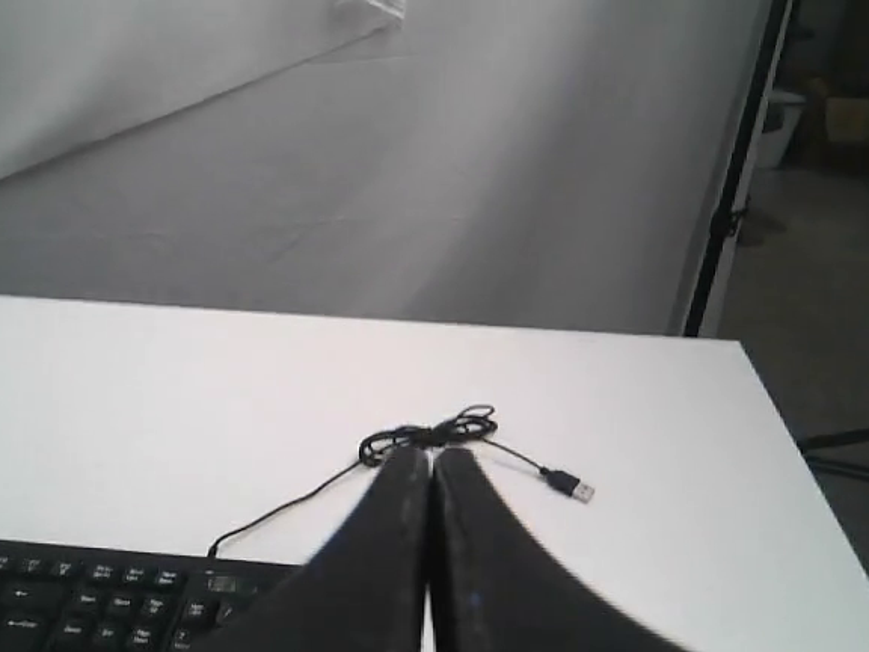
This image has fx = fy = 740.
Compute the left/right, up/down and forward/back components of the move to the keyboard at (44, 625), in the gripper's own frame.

20.3 cm to the left, 21.8 cm down, 22.8 cm forward.

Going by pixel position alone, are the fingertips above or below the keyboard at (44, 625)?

Above.

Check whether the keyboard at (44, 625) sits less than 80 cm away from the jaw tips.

Yes.

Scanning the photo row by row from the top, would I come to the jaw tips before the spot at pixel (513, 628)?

Yes.

